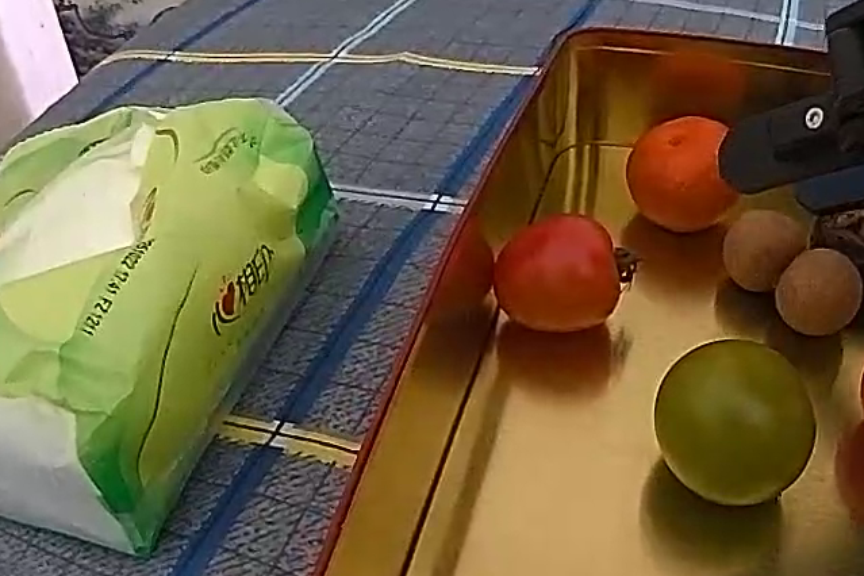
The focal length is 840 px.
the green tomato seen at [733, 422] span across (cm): 3.6
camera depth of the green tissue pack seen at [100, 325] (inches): 6.5
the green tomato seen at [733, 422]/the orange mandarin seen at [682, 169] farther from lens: orange mandarin
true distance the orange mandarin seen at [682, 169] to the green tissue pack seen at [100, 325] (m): 0.169
